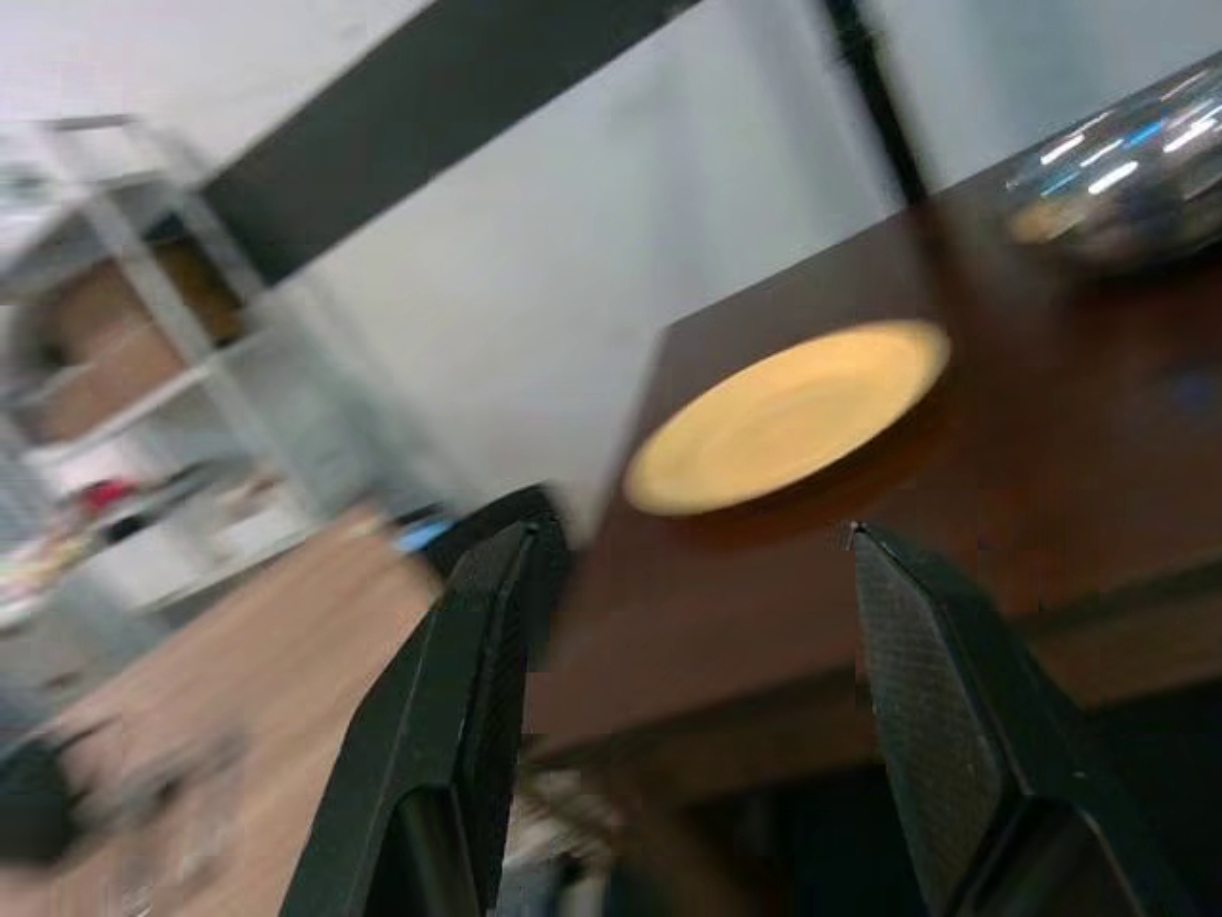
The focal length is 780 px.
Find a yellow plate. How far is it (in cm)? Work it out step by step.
Position in the image: (812, 402)
Opposite edges: (629, 496), (945, 337)
Size in pixels = √((945 − 629)² + (496 − 337)²) = 354 px
Physical size ≈ 23.3 cm
Depth = focal length × physical size / size in pixels = 780 × 23.3 / 354 = 51.3 cm
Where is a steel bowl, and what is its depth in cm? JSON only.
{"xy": [1110, 218], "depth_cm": 41.6}
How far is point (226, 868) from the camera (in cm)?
38.7
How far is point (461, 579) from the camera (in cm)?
8.6
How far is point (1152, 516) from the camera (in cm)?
28.6
